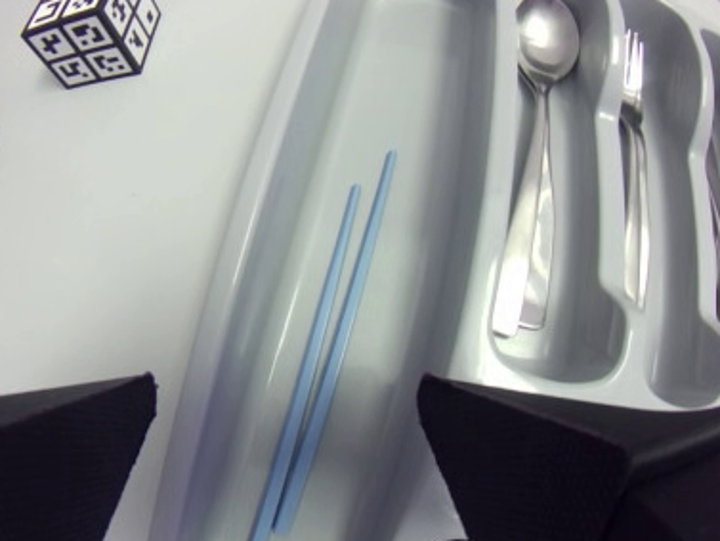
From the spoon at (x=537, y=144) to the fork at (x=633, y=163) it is 0.063 m.
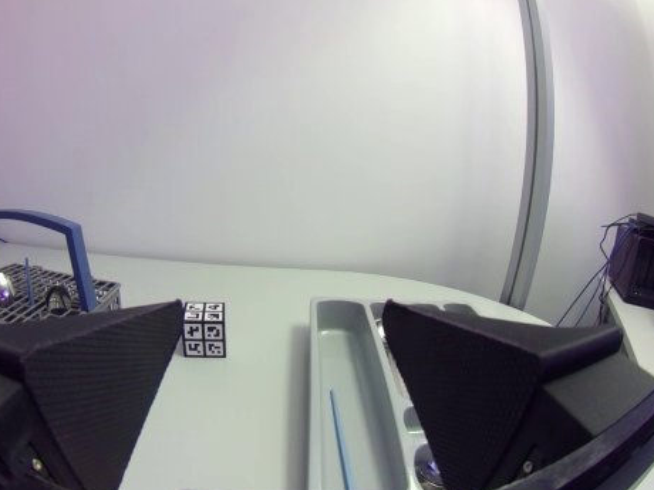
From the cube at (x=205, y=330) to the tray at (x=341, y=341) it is 0.211 m.
